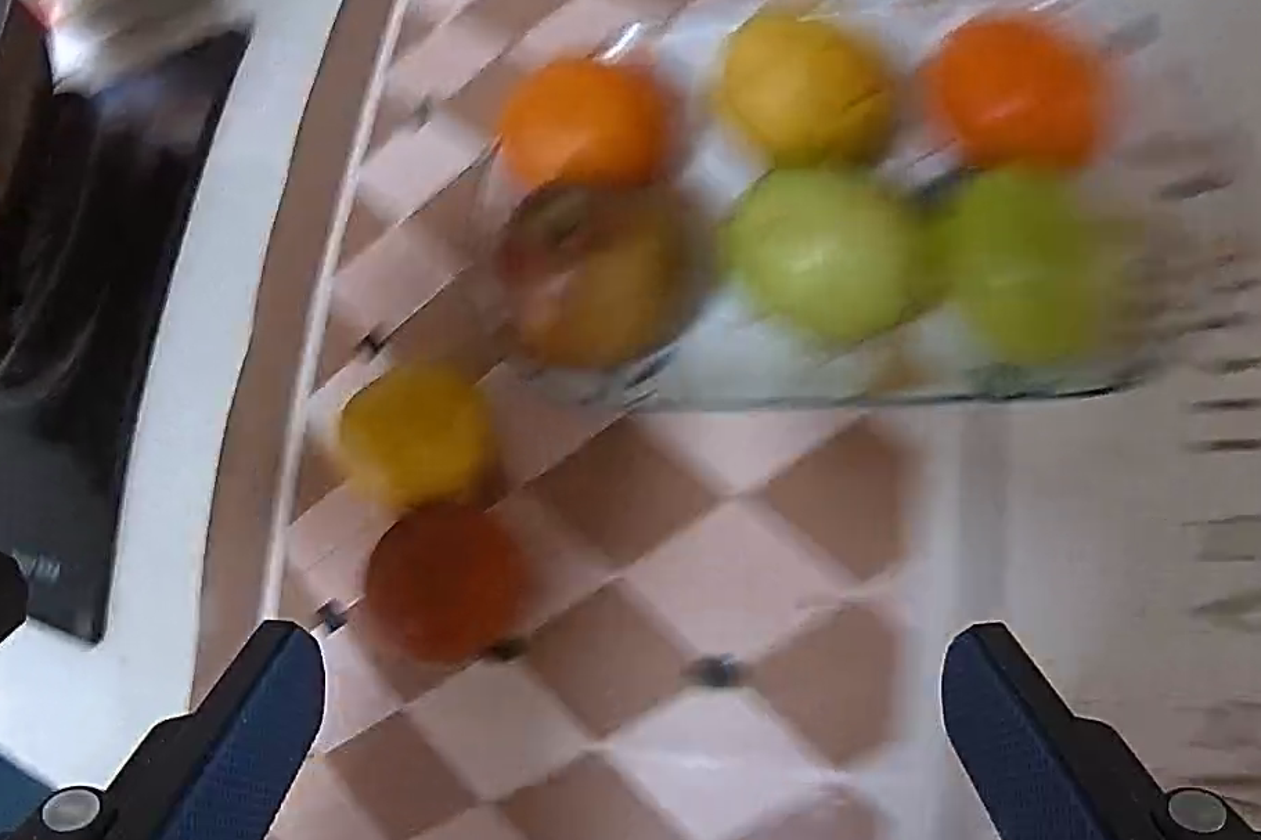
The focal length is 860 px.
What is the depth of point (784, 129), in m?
0.256
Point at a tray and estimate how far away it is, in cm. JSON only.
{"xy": [845, 379], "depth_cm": 26.0}
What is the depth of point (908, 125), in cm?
29.1
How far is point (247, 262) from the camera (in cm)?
41.9
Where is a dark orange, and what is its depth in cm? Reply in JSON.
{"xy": [446, 580], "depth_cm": 26.7}
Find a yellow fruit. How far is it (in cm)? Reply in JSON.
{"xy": [415, 431], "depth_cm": 28.6}
